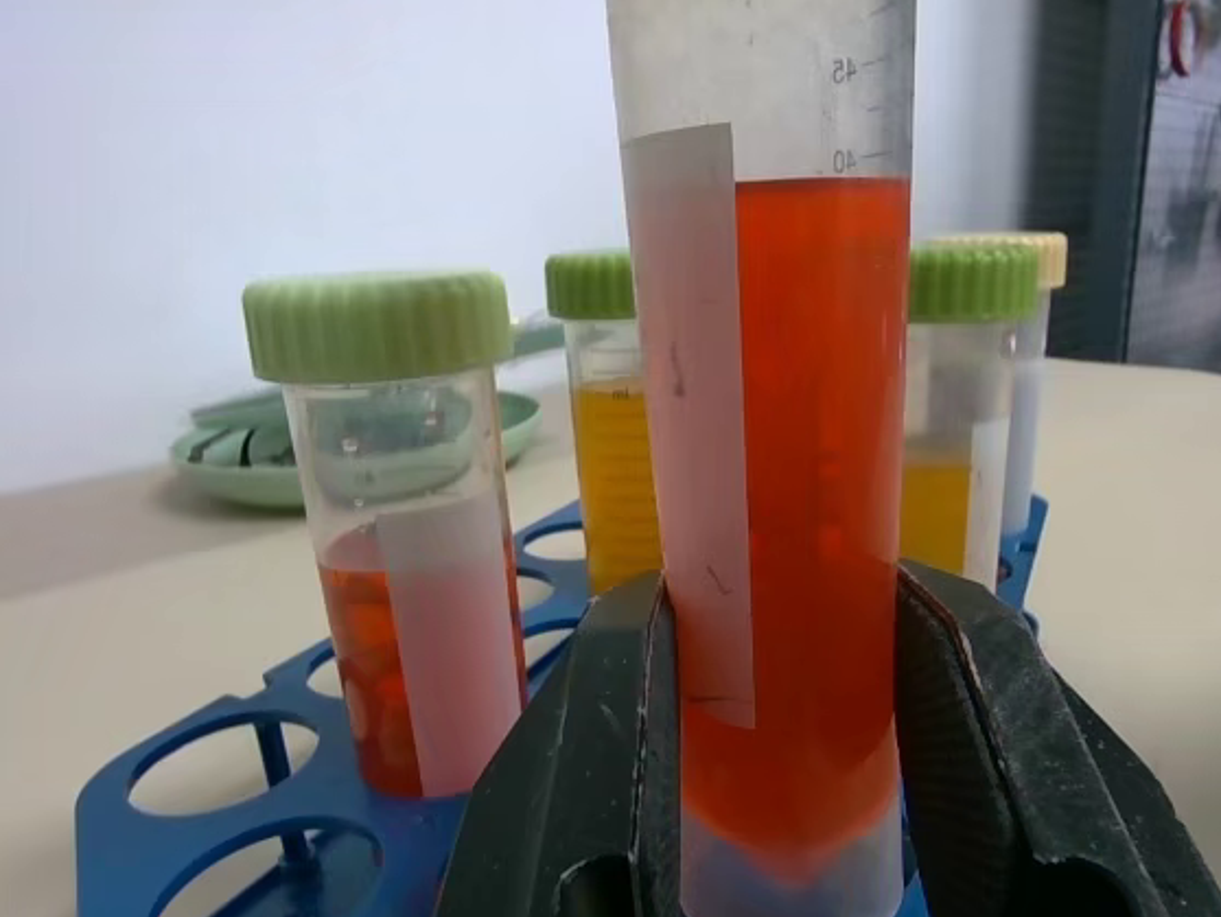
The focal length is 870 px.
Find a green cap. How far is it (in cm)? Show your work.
Position in the image: (366, 329)
Endpoints: (247, 336), (507, 319)
Size in pixels = √((507 − 247)² + (336 − 319)²) = 261 px
Actual size ≈ 3.3 cm
Distance = focal length × actual size / size in pixels = 870 × 3.3 / 261 = 11.0 cm
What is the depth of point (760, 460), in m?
0.083
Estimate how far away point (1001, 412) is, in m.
0.154
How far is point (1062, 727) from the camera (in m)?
0.067
